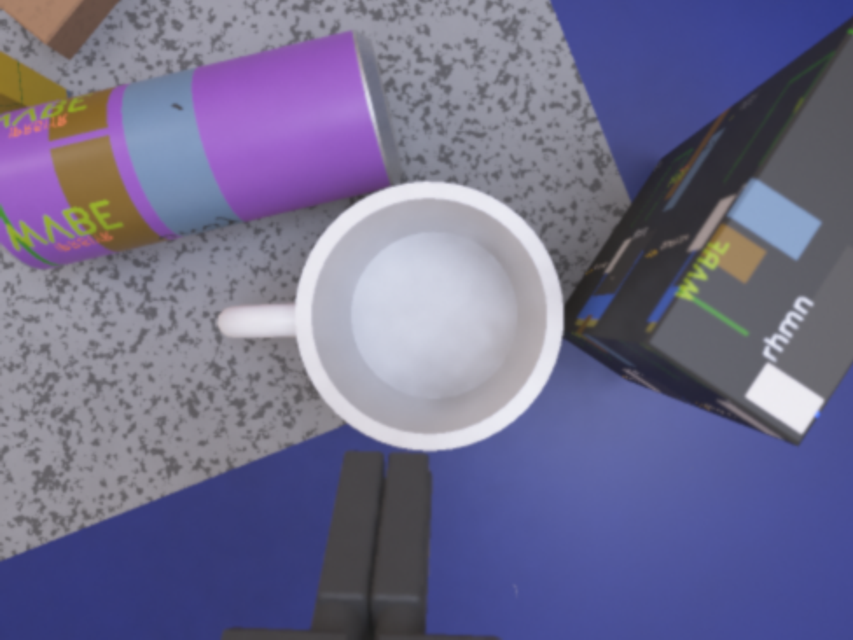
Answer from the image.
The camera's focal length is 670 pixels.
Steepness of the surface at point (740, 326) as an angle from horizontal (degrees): 0°
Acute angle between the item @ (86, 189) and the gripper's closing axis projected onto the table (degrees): 15°
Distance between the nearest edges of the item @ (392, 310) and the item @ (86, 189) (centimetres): 1.0 centimeters
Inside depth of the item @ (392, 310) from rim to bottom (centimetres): 5.8 centimeters
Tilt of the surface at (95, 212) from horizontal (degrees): 41°
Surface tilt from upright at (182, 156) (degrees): 72°
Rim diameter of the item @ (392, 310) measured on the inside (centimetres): 6.8 centimeters
